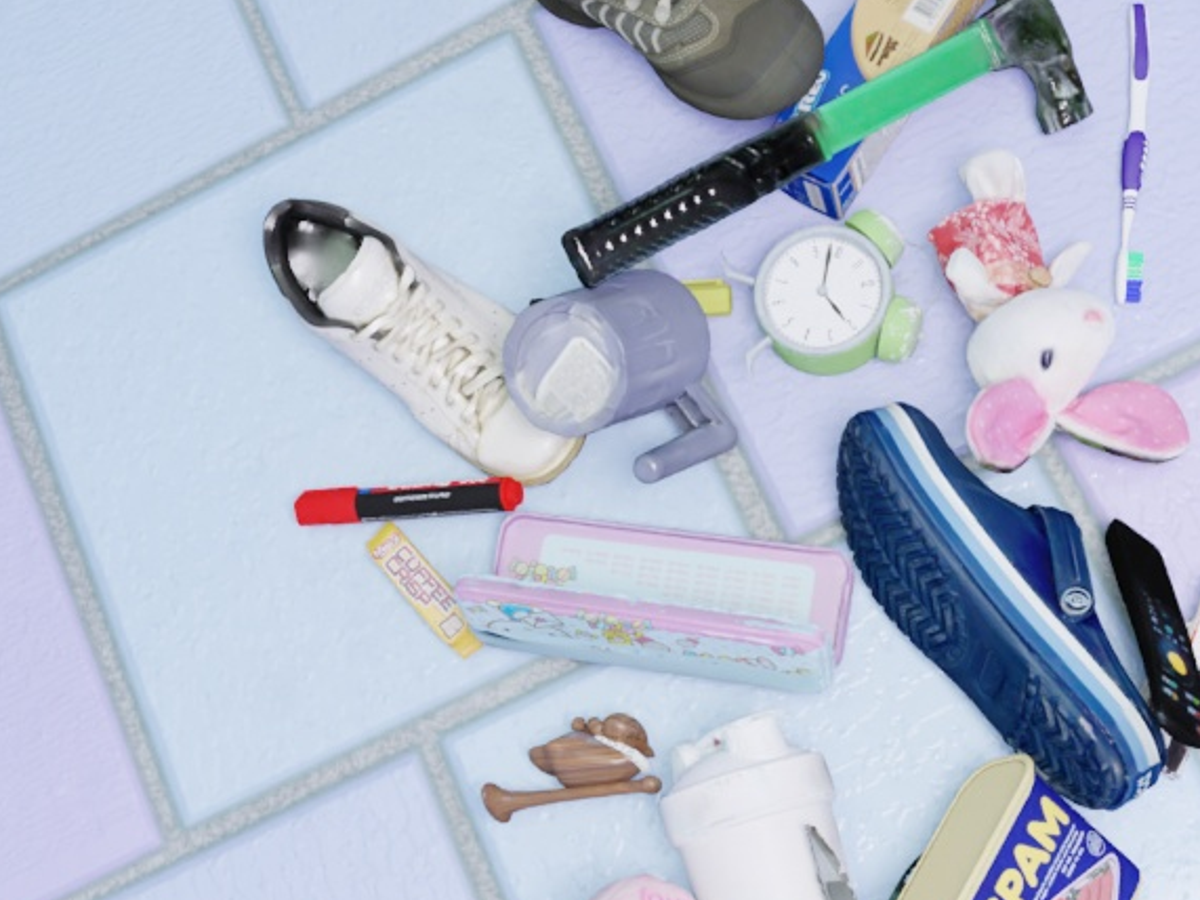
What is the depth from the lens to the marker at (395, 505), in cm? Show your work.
Edge pixels: (293, 508), (524, 495)
Real size parallel to the image plane: about 13.7 cm
Size in the image = sqrt((524 - 293)^2 + (508 - 495)^2) = 231 px
Focal length: about 1930 px
Distance from the camera = focal length * real size / size in the image = 1930 * 13.7 / 231 = 114.5 cm
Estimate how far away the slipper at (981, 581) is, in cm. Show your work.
Edge pixels: (841, 432), (1163, 769)
Real size parallel to the image plane: about 25.1 cm
Size in the image = sqrt((1163 - 841)^2 + (769 - 432)^2) = 466 px
Distance from the camera = focal length * real size / size in the image = 1930 * 25.1 / 466 = 104.0 cm
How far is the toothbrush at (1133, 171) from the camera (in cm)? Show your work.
Edge pixels: (1136, 3), (1127, 304)
Real size parallel to the image plane: about 17.4 cm
Size in the image = sqrt((1136 - 1127)^2 + (304 - 3)^2) = 301 px
Distance from the camera = focal length * real size / size in the image = 1930 * 17.4 / 301 = 111.6 cm
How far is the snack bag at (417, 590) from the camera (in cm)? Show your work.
Edge pixels: (376, 532), (477, 651)
Real size parallel to the image plane: about 9.2 cm
Size in the image = sqrt((477 - 376)^2 + (651 - 532)^2) = 156 px
Distance from the camera = focal length * real size / size in the image = 1930 * 9.2 / 156 = 113.8 cm
